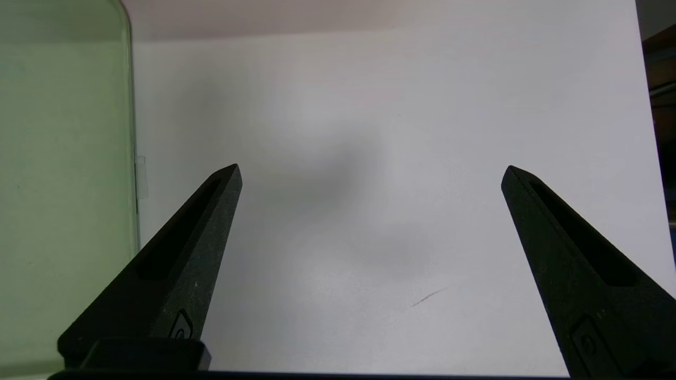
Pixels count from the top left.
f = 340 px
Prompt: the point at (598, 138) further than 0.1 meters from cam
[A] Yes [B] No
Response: [A]

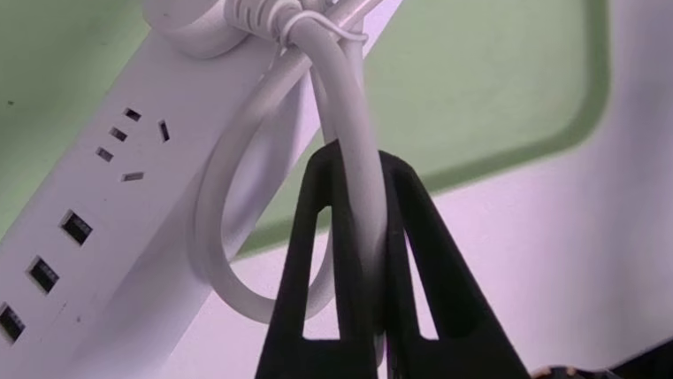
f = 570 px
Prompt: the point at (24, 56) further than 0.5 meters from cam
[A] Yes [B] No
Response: [B]

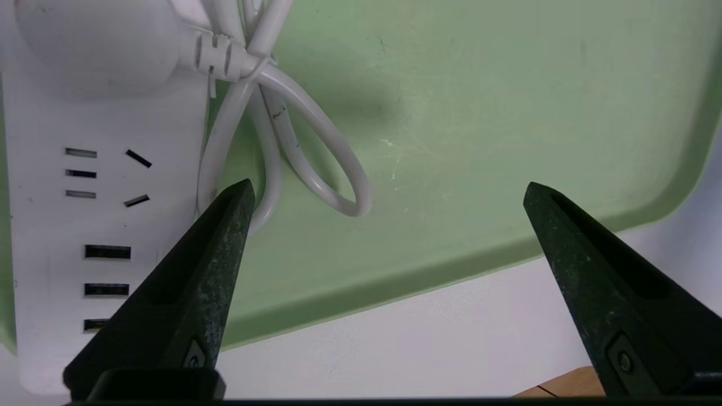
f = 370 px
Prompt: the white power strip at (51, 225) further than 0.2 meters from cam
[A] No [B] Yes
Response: [A]

